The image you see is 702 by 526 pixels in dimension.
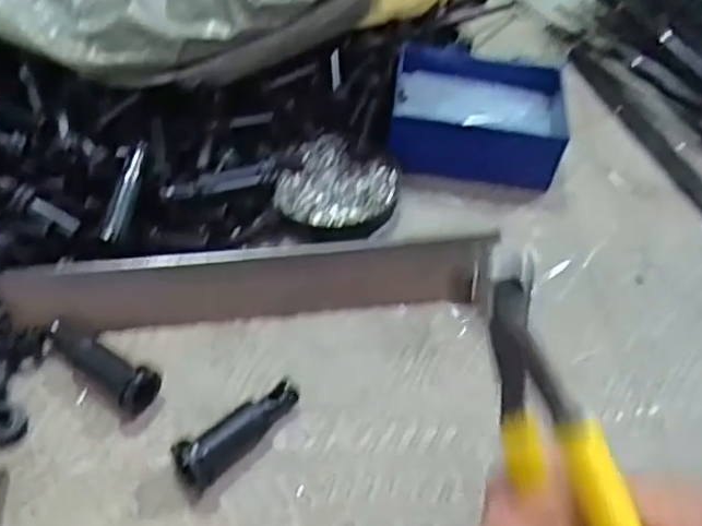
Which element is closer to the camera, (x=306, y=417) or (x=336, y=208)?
(x=306, y=417)

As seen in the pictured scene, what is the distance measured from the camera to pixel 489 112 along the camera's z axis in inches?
19.41

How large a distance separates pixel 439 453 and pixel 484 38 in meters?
0.376

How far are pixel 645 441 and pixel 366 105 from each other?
257mm

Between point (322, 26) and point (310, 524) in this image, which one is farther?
point (322, 26)

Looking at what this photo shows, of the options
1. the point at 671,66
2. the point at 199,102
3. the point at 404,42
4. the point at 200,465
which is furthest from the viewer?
the point at 671,66

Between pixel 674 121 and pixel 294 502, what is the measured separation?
1.314 feet

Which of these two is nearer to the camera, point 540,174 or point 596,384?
point 596,384

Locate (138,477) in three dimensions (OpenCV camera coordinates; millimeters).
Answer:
(-96, 97, 326)

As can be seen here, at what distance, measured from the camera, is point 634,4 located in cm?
63.4

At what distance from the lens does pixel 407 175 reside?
49.0 cm

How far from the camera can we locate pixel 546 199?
479 mm

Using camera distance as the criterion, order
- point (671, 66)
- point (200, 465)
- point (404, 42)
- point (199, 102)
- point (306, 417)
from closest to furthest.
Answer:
point (200, 465) → point (306, 417) → point (199, 102) → point (404, 42) → point (671, 66)

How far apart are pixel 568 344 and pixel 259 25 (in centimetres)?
24.4

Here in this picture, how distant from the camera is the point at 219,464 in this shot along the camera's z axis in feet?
1.060

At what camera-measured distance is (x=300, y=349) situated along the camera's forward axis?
38.2 cm

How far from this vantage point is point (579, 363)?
38.7 cm

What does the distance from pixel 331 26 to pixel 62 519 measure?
1.044 ft

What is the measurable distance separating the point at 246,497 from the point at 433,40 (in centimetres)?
35.7

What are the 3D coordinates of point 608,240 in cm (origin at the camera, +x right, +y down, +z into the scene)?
(15.7, -1.4, 45.6)

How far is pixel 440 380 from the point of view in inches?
14.81

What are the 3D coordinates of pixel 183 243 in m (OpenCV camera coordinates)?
(-0.094, -0.011, 0.405)

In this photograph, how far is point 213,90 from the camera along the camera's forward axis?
0.443m
